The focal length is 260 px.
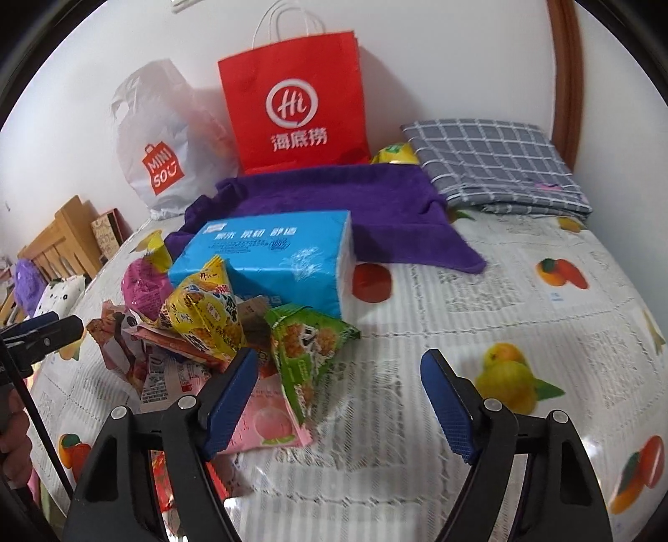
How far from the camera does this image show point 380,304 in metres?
0.214

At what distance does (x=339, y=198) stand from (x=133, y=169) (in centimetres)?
44.0

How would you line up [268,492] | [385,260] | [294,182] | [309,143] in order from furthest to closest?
[294,182]
[309,143]
[385,260]
[268,492]

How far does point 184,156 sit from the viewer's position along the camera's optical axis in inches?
13.93

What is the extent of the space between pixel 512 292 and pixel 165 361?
300 millimetres

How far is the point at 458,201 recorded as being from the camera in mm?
300

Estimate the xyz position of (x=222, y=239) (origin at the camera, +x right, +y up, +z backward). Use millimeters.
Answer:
(-103, 39, -207)

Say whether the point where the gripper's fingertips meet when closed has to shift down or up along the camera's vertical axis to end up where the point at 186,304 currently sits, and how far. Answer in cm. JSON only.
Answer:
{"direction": "up", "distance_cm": 2.6}

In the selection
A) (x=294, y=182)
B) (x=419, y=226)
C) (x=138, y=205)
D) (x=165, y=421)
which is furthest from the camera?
(x=138, y=205)

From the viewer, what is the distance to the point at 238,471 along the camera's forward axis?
4.63 inches

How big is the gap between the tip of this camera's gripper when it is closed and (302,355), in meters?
0.024

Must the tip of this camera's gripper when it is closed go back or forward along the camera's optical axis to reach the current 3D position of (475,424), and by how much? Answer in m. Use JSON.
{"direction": "back", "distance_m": 0.071}

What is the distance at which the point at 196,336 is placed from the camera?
123 mm

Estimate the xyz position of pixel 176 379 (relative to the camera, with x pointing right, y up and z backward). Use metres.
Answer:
(-0.115, -0.068, -0.146)

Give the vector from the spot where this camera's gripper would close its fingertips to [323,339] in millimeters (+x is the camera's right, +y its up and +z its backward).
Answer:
(-11, 2, -25)

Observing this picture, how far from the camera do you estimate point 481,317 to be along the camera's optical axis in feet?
0.619

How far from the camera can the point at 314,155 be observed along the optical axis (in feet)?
1.287

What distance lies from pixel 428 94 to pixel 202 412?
1.843 ft

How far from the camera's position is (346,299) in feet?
0.663

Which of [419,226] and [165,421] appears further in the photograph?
[419,226]

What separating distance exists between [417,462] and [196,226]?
363 mm

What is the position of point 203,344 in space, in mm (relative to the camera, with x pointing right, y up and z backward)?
(-76, -34, -127)

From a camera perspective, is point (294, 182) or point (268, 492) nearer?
point (268, 492)

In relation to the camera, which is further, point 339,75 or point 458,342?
point 339,75

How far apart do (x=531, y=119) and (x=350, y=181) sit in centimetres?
46.0

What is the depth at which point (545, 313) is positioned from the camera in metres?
0.178

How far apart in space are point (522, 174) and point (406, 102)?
257 millimetres
